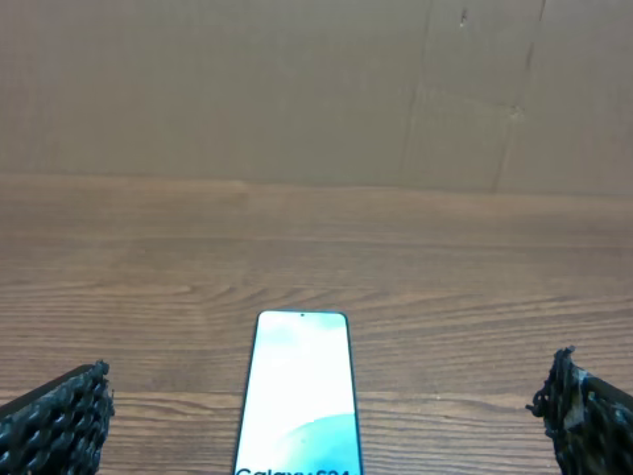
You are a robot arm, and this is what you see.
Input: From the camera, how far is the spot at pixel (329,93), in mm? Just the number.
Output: 556
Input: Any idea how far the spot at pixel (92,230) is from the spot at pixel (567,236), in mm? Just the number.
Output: 554
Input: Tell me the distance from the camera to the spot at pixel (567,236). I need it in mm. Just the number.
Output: 520
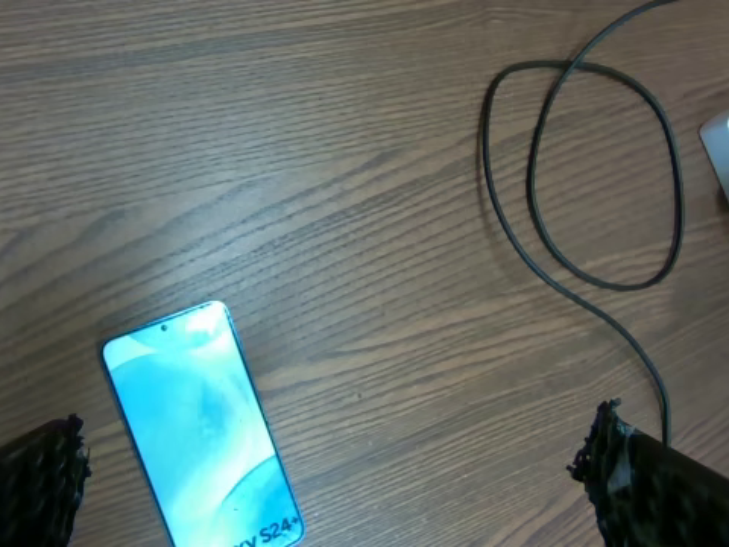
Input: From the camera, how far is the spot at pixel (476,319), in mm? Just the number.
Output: 367
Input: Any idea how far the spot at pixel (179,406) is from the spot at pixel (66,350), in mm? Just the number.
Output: 71
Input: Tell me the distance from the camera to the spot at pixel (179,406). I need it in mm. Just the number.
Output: 276
